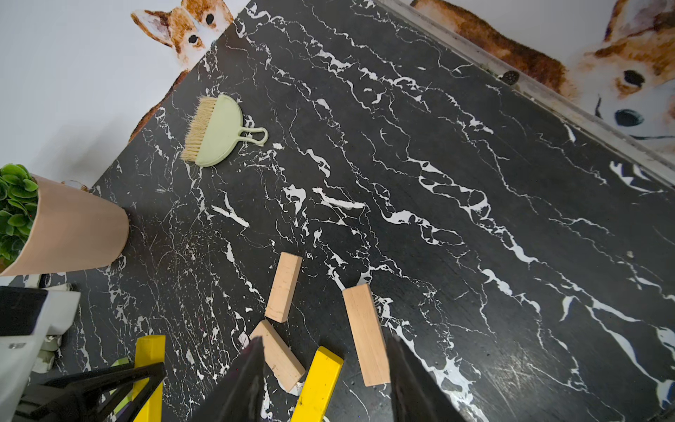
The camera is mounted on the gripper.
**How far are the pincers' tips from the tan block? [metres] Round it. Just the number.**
0.17

